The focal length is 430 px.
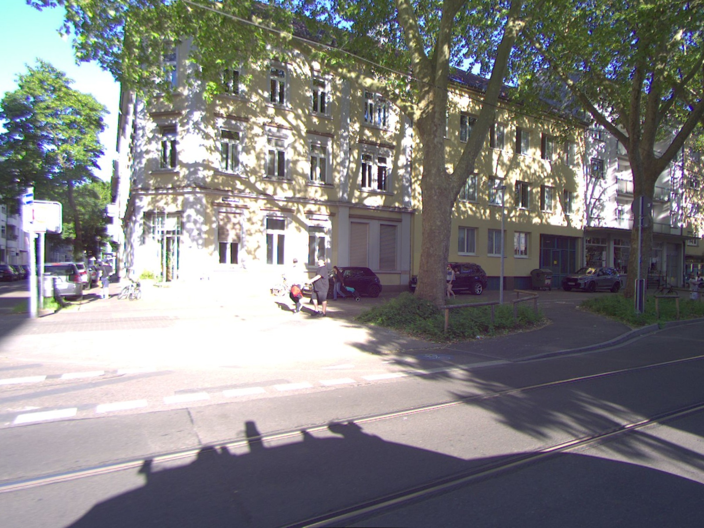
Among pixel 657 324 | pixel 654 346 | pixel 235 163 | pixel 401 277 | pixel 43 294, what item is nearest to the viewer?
pixel 654 346

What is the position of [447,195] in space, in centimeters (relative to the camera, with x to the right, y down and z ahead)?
(289, -198, 1299)

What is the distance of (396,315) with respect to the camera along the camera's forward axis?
11.8 meters

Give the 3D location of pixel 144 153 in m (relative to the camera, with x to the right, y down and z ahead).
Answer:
(-9.64, -4.93, 20.42)

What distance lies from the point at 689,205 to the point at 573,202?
773 inches

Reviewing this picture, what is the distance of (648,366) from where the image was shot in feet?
22.2

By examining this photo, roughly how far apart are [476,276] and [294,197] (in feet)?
36.7

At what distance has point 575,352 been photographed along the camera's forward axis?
8.06 m

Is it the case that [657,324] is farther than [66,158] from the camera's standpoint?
No

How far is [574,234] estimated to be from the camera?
33.8 m

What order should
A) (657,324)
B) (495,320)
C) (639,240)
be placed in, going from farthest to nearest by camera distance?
(639,240) → (657,324) → (495,320)

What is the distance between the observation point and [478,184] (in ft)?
92.8

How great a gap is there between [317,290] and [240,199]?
927 centimetres

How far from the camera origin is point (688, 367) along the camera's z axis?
22.0 ft

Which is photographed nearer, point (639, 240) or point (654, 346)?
point (654, 346)

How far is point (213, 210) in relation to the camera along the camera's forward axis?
20.2 meters

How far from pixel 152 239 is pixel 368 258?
1096cm

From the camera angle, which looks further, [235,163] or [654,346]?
[235,163]

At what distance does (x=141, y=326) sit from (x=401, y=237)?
678 inches

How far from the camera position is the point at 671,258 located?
41.4 m

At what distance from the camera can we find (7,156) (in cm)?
2661

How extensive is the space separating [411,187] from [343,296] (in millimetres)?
9375

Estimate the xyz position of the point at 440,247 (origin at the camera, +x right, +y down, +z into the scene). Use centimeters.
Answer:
(262, -46, 1271)
